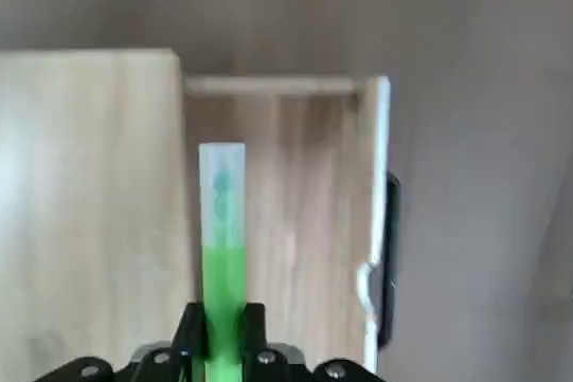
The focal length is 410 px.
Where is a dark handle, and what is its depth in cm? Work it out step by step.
Pixel: (393, 188)
Edges: (384, 346), (394, 175)
Size in the image = √((394 − 384)² + (346 − 175)²) = 171 px
Physical size ≈ 21.6 cm
Depth = focal length × physical size ÷ size in the image = 410 × 21.6 ÷ 171 = 51.8 cm
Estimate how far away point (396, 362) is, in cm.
52.9
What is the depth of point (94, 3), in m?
0.41
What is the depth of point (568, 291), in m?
0.55
